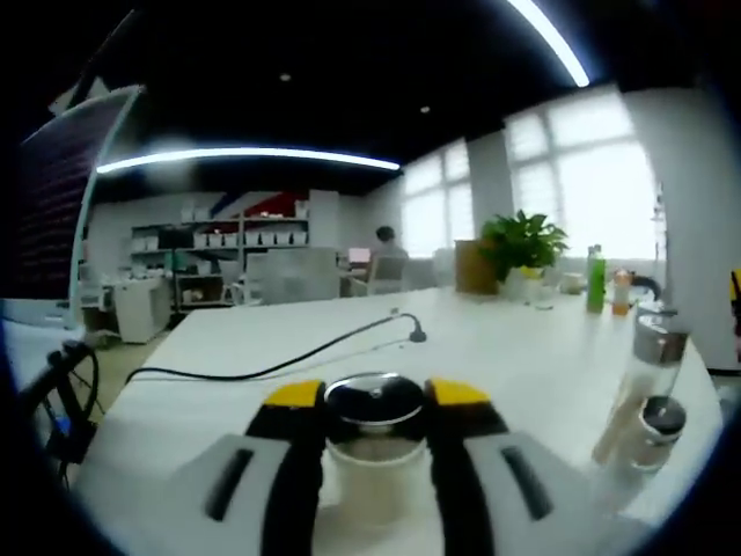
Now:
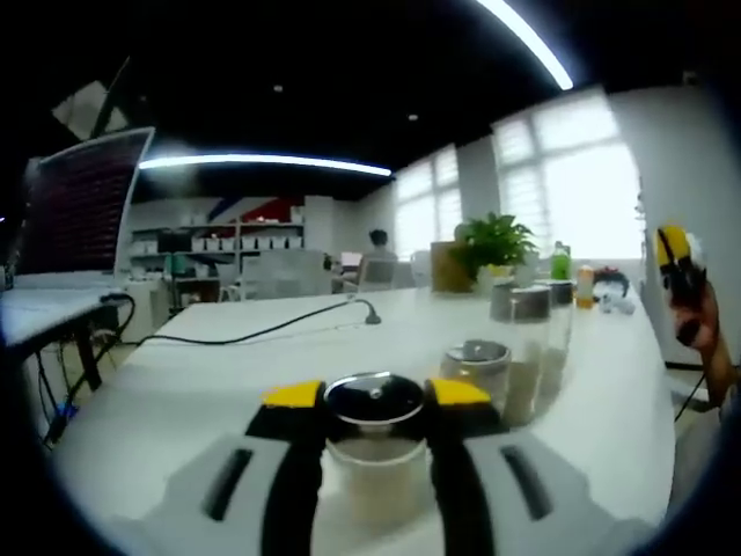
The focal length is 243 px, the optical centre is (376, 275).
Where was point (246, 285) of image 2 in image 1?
[250, 283]
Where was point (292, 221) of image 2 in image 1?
[296, 216]
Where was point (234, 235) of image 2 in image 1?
[237, 231]
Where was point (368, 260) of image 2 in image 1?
[378, 256]
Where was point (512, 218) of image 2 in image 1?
[543, 217]
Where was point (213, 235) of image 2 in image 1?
[216, 231]
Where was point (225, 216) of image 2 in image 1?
[228, 210]
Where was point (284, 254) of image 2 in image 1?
[291, 251]
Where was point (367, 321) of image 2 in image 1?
[411, 338]
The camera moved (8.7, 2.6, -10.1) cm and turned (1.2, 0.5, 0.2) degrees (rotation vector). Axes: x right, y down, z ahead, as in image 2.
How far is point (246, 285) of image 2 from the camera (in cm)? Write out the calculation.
In image 1: (250, 283)
Lens distortion: too large to triangulate
Depth ≈ 211.1 cm
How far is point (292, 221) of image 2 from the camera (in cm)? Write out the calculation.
In image 1: (296, 216)
Lens distortion: small
Corrected for the turn = (296, 216) rotated by (-1.2, -0.5, -0.2) degrees = (294, 221)
Shift in x = 294 - 292 = 2 px, too small to triangulate
Depth ≈ 493.9 cm
